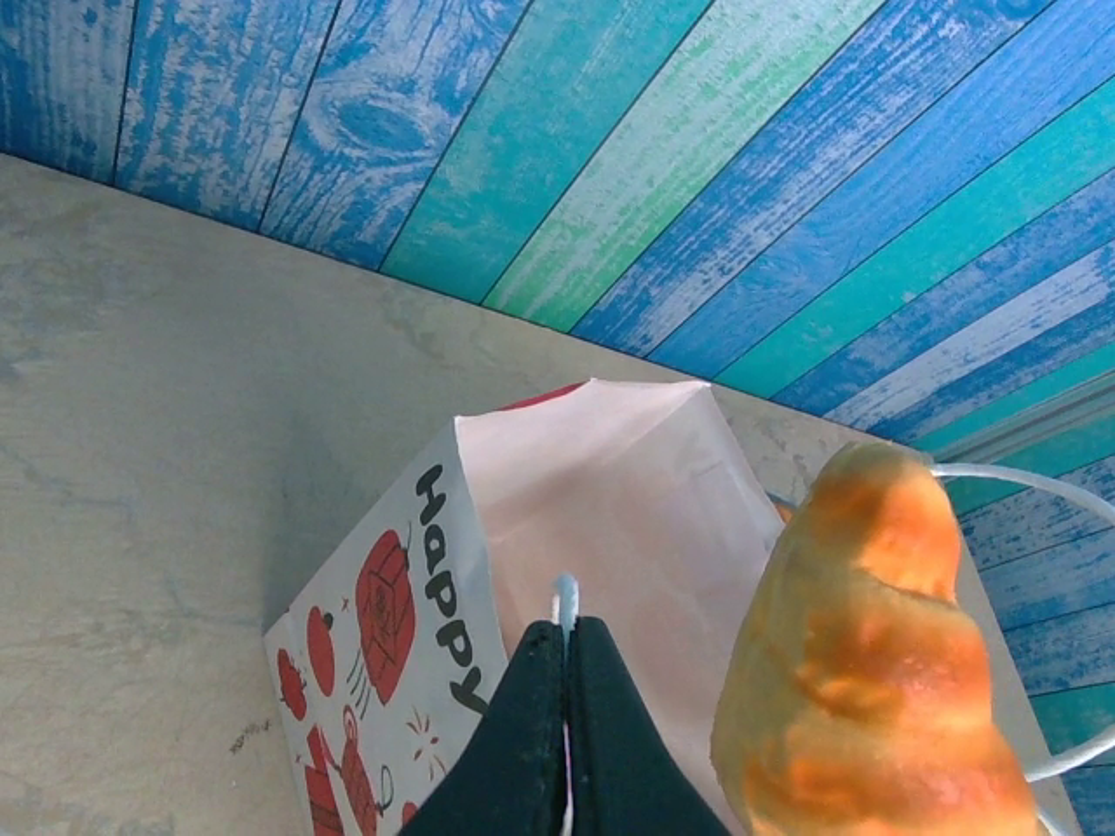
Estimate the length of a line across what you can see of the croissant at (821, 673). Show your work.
Actual size ~ 5.9 cm
Endpoints: (719, 702), (978, 630)
Size in the image = sqrt((978 - 719)**2 + (702 - 630)**2) = 269 px
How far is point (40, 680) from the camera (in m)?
0.312
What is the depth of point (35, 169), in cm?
42.3
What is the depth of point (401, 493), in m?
0.211
